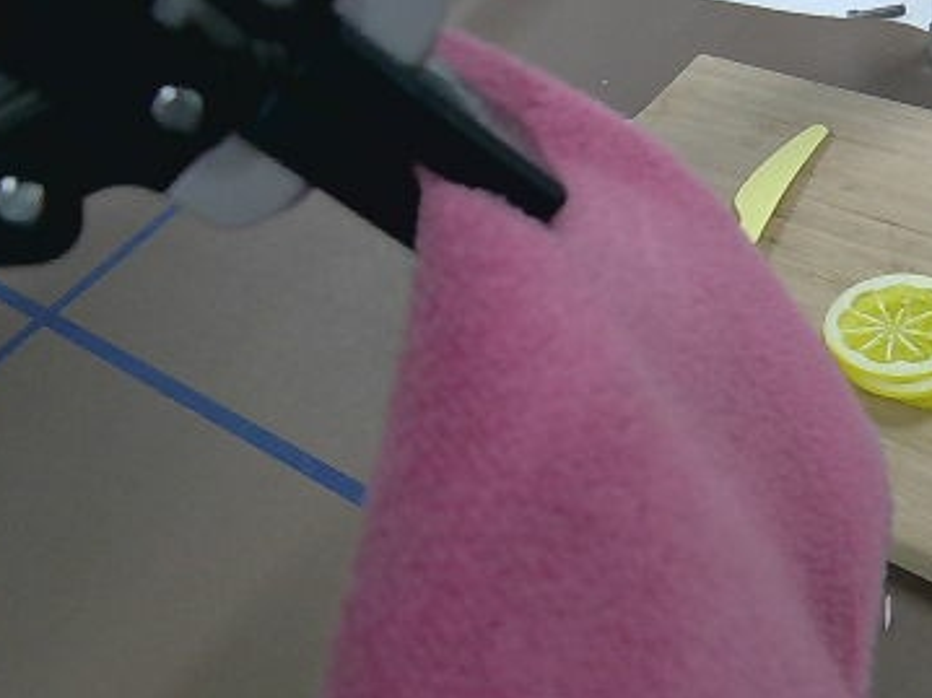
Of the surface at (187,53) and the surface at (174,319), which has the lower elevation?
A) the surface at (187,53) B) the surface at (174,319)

B) the surface at (174,319)

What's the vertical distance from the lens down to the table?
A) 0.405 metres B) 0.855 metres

A) 0.405 metres

